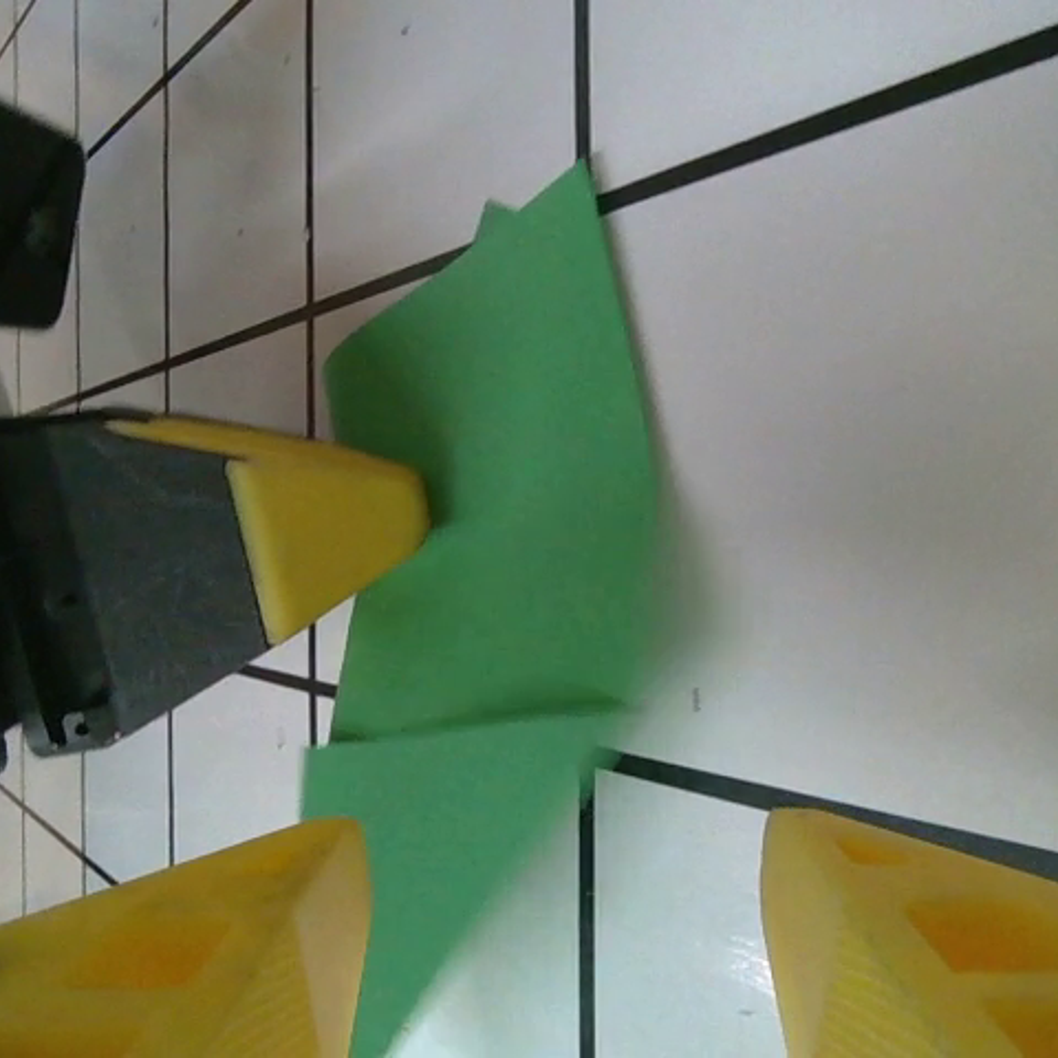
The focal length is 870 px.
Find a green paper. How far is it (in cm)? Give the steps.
Pixel: (494, 384)
Endpoints: (487, 214), (496, 716)
Apparent span = √((496 - 487)² + (716 - 214)²) = 502 px
True span ≈ 10.3 cm
Depth = focal length × true span / apparent span = 870 × 10.3 / 502 = 17.9 cm
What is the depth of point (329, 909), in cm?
8.0
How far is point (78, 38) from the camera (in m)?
0.371
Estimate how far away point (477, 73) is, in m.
0.181
